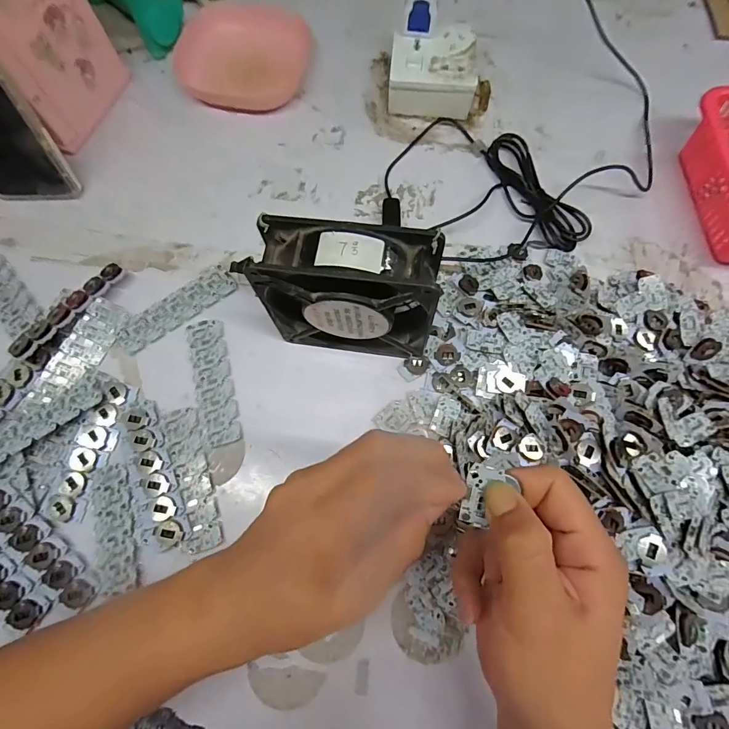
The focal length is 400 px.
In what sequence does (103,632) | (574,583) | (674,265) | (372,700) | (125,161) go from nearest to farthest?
(574,583), (103,632), (372,700), (674,265), (125,161)

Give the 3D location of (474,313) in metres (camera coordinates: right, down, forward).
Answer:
(0.095, -0.044, 0.346)

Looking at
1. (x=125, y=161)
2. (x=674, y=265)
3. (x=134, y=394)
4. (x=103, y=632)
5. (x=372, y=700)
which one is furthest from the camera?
(x=125, y=161)

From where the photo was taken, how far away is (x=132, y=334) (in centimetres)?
34.4

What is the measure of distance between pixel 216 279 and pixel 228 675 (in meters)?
0.306

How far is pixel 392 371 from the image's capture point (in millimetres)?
340

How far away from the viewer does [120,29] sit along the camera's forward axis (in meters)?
0.456

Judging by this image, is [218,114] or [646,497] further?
[218,114]

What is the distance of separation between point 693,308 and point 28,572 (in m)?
0.552

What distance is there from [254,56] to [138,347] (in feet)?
1.114

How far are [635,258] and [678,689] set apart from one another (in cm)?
33.7

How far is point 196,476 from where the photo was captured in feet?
1.010

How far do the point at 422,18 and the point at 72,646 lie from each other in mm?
559

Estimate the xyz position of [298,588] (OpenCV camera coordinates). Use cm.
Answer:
(-2.8, 9.4, 16.8)

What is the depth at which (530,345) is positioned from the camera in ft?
1.094

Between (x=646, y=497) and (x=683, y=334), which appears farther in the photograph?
(x=683, y=334)

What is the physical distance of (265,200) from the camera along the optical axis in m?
0.397

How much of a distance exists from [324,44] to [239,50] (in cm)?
9.9

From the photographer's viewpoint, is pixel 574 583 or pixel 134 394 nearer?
pixel 574 583

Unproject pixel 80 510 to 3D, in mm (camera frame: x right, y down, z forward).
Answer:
(-213, 110, 300)

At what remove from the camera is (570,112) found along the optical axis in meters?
0.436

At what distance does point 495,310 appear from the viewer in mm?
346

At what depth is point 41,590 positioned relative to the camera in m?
0.278
